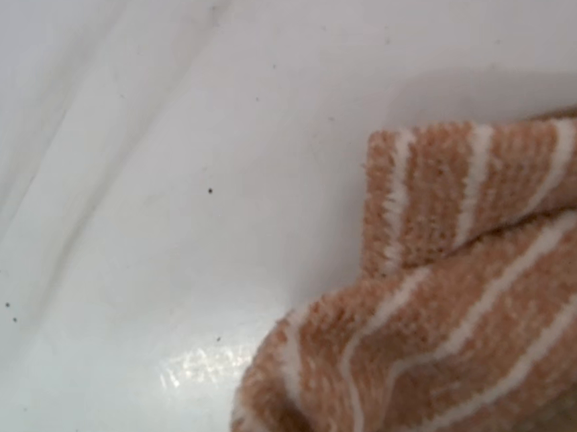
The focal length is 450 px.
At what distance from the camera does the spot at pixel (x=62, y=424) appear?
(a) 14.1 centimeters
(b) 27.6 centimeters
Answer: a
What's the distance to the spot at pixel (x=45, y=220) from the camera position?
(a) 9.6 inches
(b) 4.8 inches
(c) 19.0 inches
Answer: b
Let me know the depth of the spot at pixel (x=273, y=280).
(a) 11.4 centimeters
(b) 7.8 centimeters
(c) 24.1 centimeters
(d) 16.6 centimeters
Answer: a
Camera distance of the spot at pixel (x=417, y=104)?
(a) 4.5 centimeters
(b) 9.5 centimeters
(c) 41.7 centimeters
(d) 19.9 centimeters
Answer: b
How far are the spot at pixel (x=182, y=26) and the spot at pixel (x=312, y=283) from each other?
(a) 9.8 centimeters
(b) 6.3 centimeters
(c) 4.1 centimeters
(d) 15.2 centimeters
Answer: b
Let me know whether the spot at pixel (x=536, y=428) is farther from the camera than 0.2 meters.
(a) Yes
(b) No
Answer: b
